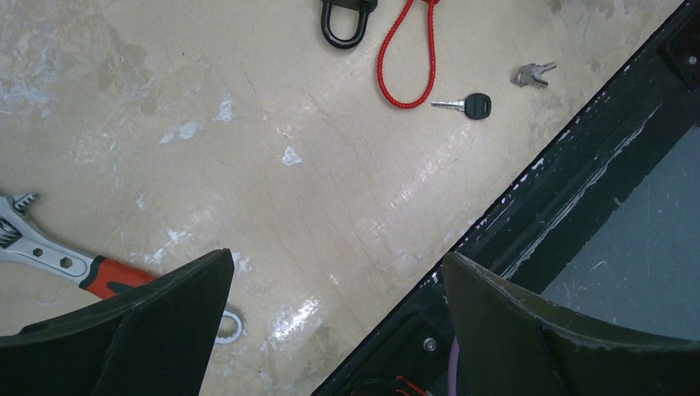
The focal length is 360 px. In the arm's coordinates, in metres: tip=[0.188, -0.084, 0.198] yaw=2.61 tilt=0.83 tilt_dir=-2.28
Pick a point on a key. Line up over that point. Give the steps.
Key: at (475, 106)
Spot straight below the gripper: (307, 220)
Offset right in the image ≈ 0.168 m
Offset up in the image ≈ 0.115 m
Image right, in the arm's axes = (cos(yaw), sin(yaw)) = (cos(2.61), sin(2.61)) = (-0.862, 0.507)
Image up, in the arm's axes = (-sin(yaw), cos(yaw)) = (-0.507, -0.862)
Move = offset right × image right + offset up × image up = 0.168 × (-0.862, 0.507) + 0.115 × (-0.507, -0.862) = (-0.203, -0.014) m
Target = tip + move = (0.188, -0.084) + (-0.203, -0.014) = (-0.015, -0.098) m
Length of the move = √((-0.203)² + (-0.014)²) = 0.203 m
Lined up before moving (within 0.02 m)? 0.203 ≥ 0.02, so no
